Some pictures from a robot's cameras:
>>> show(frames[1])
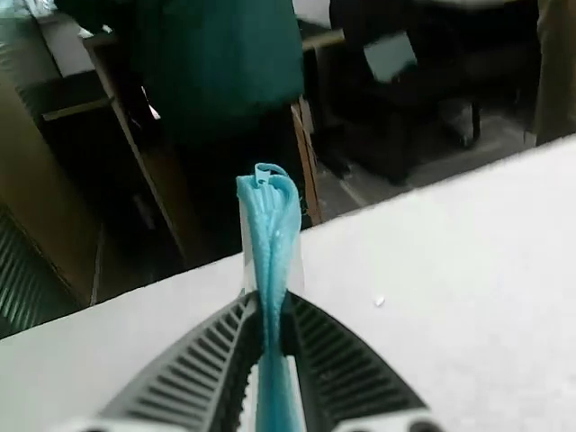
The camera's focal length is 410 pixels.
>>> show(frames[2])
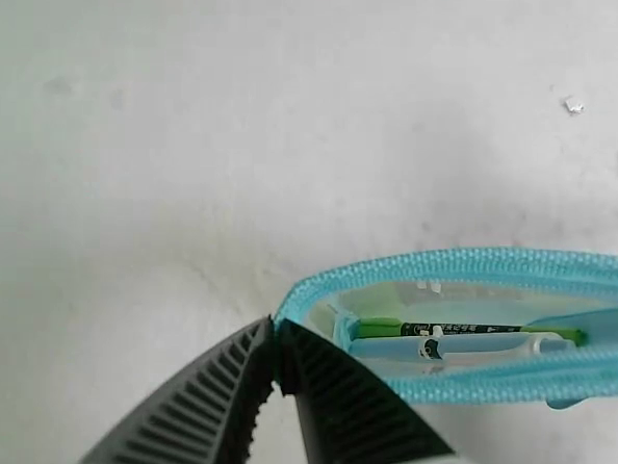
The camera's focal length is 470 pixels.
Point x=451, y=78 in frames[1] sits 1.9 metres from the camera.
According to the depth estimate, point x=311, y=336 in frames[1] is 0.1 metres from the camera.
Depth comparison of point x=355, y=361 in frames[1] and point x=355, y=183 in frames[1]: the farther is point x=355, y=183 in frames[1].
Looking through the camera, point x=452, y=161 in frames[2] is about 0.3 metres away.
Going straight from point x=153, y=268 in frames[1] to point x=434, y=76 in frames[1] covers 1.6 metres.
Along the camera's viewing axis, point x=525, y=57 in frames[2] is 0.3 metres out.
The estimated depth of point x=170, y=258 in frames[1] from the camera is 1.8 metres.
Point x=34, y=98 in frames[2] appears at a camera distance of 0.3 metres.
